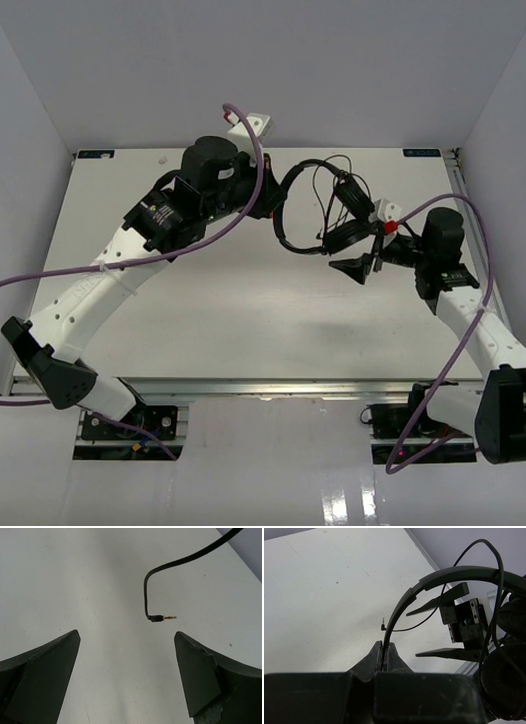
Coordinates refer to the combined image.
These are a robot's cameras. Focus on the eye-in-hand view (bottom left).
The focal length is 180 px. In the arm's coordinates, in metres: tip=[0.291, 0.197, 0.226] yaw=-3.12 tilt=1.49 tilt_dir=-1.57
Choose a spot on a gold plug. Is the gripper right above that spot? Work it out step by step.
Gold plug: at (164, 617)
Where the gripper would land: (108, 690)
Gap right in the image ≈ 0.115 m
Gap up in the image ≈ 0.163 m
Image right, in the arm's axes = (cos(yaw), sin(yaw)) = (cos(-3.12), sin(-3.12)) = (-1.000, -0.022)
Image up, in the arm's axes = (-sin(yaw), cos(yaw)) = (0.022, -1.000)
Move = gap right · image right + gap up · image up = 0.115 · (-1.000, -0.022) + 0.163 · (0.022, -1.000) = (-0.111, -0.166) m
Goal = tip + move = (0.291, 0.197) + (-0.111, -0.166) = (0.180, 0.031) m
Length of the move = √((-0.111)² + (-0.166)²) = 0.200 m
Lined up (within 0.02 m)? 0.200 ≥ 0.02, so no
